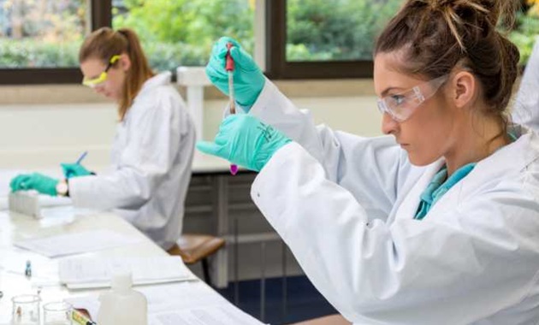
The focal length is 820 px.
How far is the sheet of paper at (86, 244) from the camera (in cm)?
232.0
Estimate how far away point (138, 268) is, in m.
2.004
